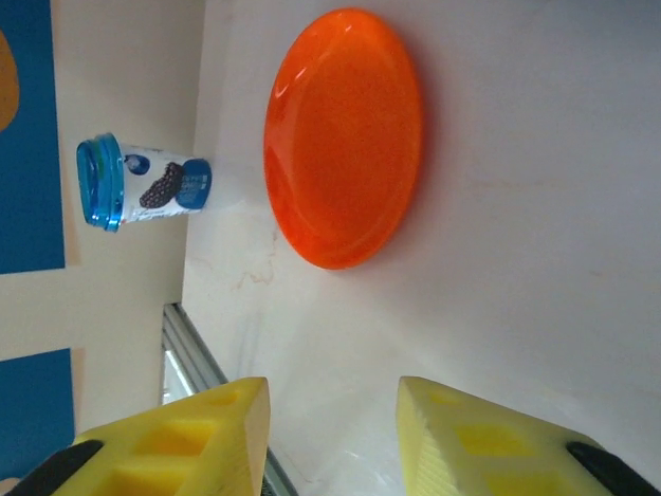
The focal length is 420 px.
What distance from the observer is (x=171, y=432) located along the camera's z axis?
71mm

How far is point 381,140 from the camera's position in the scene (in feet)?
0.756

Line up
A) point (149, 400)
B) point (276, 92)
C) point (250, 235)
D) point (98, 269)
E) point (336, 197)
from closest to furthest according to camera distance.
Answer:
point (336, 197) < point (276, 92) < point (250, 235) < point (98, 269) < point (149, 400)

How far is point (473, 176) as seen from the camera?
0.194 metres

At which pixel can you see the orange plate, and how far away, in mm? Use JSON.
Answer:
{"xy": [343, 138], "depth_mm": 258}

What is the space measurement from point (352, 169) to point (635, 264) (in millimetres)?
152

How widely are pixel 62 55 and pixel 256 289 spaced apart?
0.313 meters

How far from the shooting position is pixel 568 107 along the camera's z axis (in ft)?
0.521

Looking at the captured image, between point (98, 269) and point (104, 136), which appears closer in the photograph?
point (104, 136)

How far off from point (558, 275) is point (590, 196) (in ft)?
0.108

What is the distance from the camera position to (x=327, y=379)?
30.2 cm

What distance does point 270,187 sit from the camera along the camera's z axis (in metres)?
0.311

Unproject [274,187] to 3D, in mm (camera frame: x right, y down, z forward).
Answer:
(-41, -45, 308)

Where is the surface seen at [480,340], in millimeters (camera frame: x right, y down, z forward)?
(72, 44, 198)

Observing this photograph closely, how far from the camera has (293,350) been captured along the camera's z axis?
13.28 inches

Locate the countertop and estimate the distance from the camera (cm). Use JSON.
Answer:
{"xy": [542, 260], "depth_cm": 17.2}

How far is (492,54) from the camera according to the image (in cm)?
18.2

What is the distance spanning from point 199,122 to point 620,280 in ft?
1.397

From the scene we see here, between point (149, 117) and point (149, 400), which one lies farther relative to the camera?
point (149, 400)
